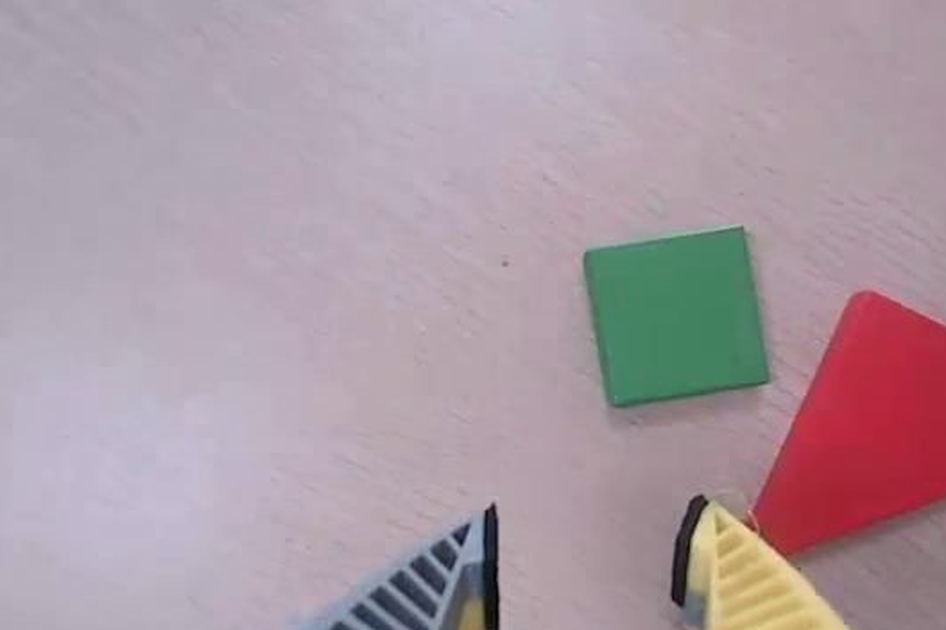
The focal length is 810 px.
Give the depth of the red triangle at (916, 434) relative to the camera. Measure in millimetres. It's 185 millimetres away.
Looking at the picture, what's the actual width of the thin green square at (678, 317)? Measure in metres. 0.037 metres or so.
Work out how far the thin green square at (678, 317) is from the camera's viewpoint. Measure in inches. 7.1 inches from the camera.
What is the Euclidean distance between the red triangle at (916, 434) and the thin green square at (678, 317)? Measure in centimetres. I'd say 6.1 centimetres.
